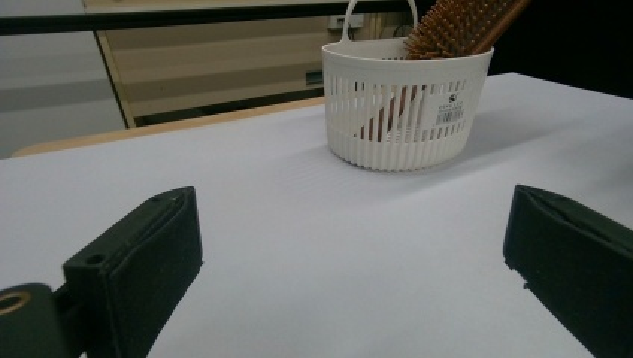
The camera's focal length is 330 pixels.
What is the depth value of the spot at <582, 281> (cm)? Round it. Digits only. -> 7
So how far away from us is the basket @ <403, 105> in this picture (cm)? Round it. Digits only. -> 26
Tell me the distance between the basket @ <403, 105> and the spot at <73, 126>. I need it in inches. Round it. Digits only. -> 53
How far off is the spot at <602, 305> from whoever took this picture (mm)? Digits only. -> 65
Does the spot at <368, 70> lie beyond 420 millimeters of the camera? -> no
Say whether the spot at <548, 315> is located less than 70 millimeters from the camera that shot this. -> no
